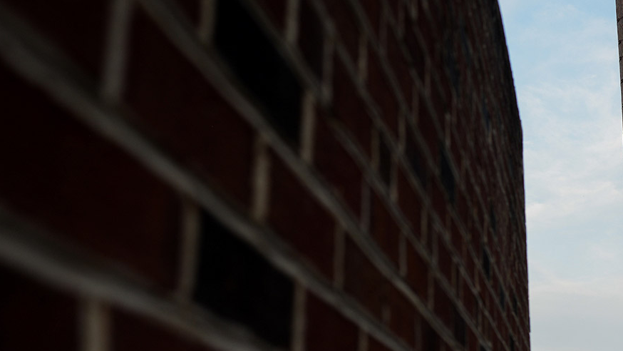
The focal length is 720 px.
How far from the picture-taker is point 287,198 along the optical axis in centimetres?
66

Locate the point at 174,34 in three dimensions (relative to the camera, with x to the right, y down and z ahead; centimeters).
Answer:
(-9, -9, 49)

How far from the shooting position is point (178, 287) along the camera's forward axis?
469 mm

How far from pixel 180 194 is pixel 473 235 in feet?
5.01

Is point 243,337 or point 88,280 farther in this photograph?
point 243,337

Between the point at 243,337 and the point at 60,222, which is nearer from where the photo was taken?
the point at 60,222

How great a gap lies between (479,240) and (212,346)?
1.61 meters

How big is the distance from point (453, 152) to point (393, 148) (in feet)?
2.03

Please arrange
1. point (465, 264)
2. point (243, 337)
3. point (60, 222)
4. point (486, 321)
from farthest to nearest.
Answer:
point (486, 321), point (465, 264), point (243, 337), point (60, 222)

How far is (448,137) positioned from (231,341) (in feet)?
3.69

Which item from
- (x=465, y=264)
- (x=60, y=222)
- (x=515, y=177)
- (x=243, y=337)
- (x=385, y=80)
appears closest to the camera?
(x=60, y=222)

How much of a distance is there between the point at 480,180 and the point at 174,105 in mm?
1724

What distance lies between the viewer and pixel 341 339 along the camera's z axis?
776 mm

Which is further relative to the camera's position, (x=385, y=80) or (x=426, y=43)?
(x=426, y=43)

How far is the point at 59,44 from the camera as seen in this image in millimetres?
385

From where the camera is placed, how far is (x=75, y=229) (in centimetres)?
39

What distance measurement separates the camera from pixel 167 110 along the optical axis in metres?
0.48

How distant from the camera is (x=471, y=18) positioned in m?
2.12

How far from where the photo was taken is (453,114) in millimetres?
1686

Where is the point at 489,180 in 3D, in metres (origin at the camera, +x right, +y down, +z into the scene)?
(0.58, 0.02, 2.34)

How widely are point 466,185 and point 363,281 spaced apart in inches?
40.0

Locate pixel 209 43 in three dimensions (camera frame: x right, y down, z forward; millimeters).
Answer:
(-75, -97, 540)

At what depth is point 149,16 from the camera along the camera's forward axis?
47cm
